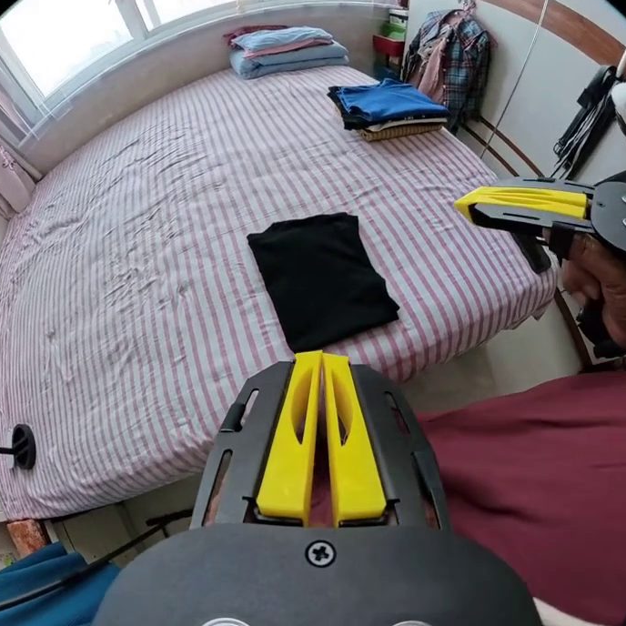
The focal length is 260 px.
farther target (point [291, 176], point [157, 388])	Point [291, 176]
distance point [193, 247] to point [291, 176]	397 mm
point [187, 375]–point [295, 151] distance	846 mm
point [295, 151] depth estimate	869 mm
